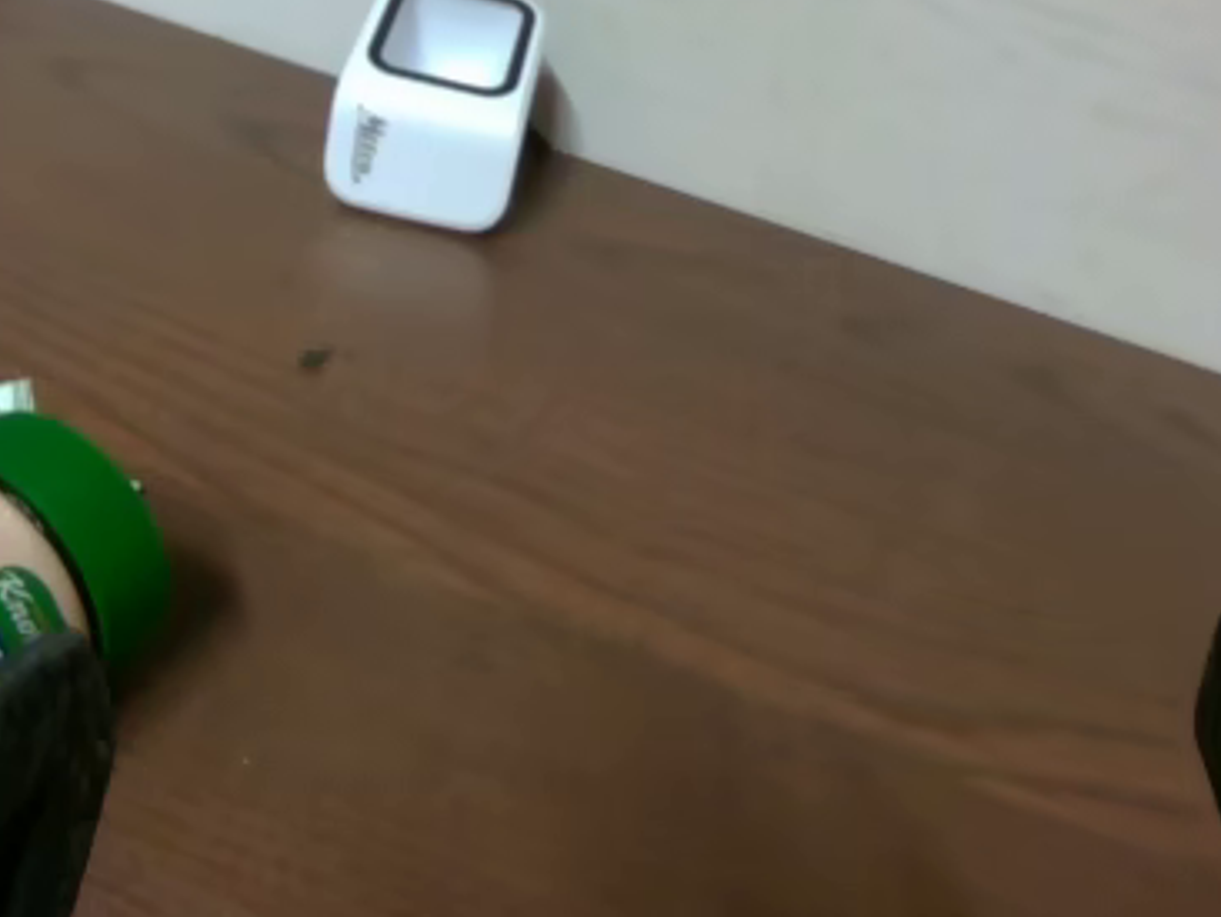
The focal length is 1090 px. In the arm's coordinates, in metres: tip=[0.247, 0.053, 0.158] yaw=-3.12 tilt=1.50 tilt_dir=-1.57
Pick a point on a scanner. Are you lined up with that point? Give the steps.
Scanner: pixel (438, 105)
Where the gripper would land, going straight down: below the picture
Error right in the picture ≈ -0.070 m
Error up in the picture ≈ 0.396 m
Picture right, in the arm's axes = (cos(yaw), sin(yaw)) = (cos(-3.12), sin(-3.12)) = (-1.000, -0.022)
Picture up, in the arm's axes = (-sin(yaw), cos(yaw)) = (0.022, -1.000)
Move = error right · picture right + error up · picture up = -0.070 · (-1.000, -0.022) + 0.396 · (0.022, -1.000) = (0.079, -0.394) m
Goal = tip + move = (0.247, 0.053) + (0.079, -0.394) = (0.326, -0.341) m
Length of the move = √(0.079² + (-0.394)²) = 0.402 m
Lined up (within 0.02 m)? 0.402 ≥ 0.02, so no
